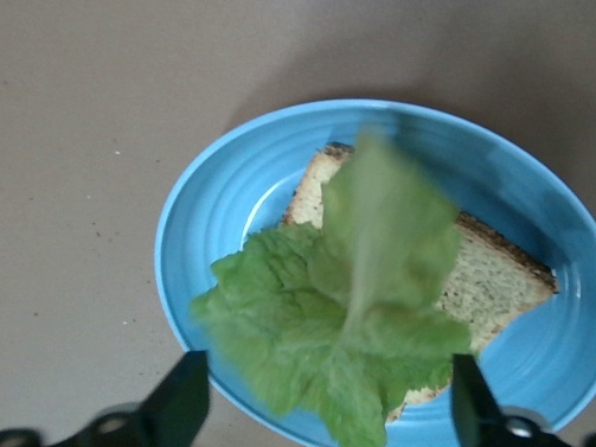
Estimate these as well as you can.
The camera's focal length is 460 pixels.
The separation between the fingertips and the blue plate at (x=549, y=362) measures 4 in.
